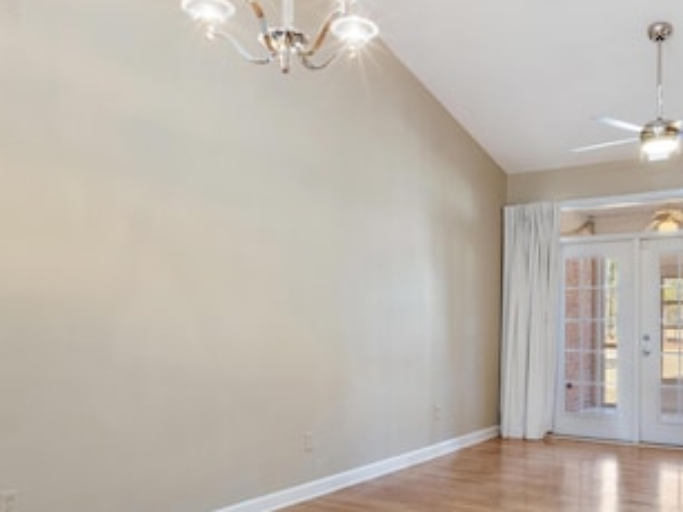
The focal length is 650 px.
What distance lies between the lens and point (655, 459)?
5.28 meters

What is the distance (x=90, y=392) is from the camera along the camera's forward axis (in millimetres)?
3294

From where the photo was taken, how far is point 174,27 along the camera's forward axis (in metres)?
3.83

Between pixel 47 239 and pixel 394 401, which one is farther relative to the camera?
pixel 394 401

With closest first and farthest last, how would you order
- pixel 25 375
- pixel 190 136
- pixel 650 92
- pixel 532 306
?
pixel 25 375 → pixel 190 136 → pixel 650 92 → pixel 532 306

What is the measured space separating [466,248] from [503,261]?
0.80 m

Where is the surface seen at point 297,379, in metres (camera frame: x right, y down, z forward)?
(-0.28, 0.84, 4.35)

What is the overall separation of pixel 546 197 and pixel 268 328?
12.8 feet

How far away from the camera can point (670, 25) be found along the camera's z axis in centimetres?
449

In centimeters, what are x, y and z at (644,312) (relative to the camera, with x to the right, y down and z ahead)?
(305, 57, 615)

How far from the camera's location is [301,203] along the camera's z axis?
178 inches

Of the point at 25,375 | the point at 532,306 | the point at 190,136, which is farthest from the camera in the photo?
the point at 532,306

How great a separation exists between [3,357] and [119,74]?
1.51 meters

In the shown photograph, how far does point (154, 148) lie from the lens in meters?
3.67

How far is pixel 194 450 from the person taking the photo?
146 inches

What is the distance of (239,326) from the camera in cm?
401

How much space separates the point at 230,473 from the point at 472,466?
2.26 m

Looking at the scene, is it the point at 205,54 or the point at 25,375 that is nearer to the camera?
the point at 25,375

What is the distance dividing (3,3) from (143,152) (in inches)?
33.0

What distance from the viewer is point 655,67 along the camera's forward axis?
4912 millimetres

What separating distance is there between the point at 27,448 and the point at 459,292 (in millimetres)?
4071

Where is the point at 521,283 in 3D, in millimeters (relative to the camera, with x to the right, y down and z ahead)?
(1920, 305, 6644)
